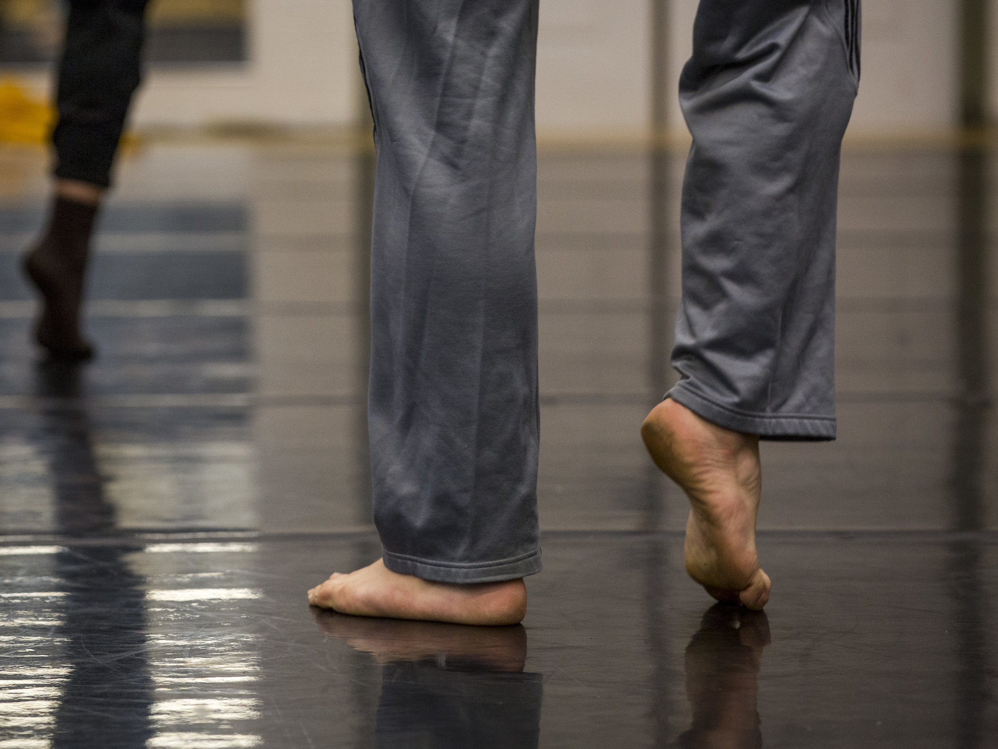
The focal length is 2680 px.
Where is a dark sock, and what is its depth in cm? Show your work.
Pixel: (62, 279)
Opposite edges: (59, 360), (66, 199)
Apparent span = sqrt((66 - 59)^2 + (360 - 199)^2) = 161 px
Actual span ≈ 26.0 cm
Depth = focal length * actual span / apparent span = 2680 * 26.0 / 161 = 432.8 cm
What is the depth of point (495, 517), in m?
2.732
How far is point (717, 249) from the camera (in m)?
2.800
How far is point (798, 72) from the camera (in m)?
2.771
